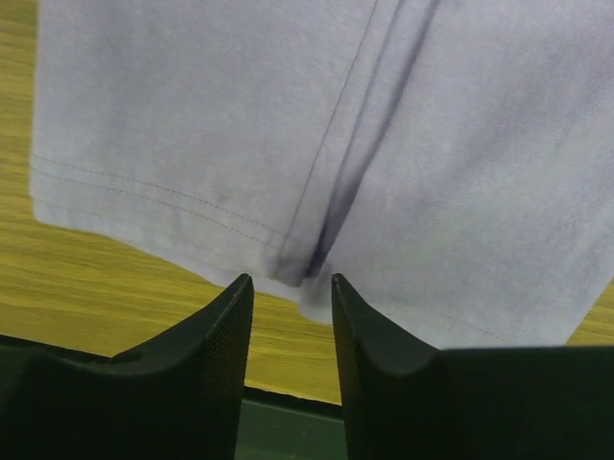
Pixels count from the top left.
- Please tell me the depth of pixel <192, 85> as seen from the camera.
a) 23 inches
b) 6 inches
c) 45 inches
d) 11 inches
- b
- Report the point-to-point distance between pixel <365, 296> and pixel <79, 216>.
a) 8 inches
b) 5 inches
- b
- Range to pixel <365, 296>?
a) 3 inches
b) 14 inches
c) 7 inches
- c
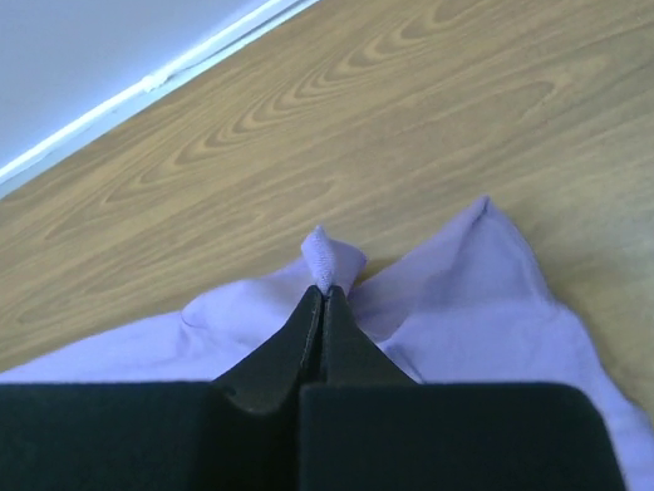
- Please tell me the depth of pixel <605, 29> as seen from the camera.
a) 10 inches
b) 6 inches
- a
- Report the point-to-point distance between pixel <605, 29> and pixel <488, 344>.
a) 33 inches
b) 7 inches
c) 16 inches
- b
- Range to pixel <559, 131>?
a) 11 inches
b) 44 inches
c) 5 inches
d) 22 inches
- a
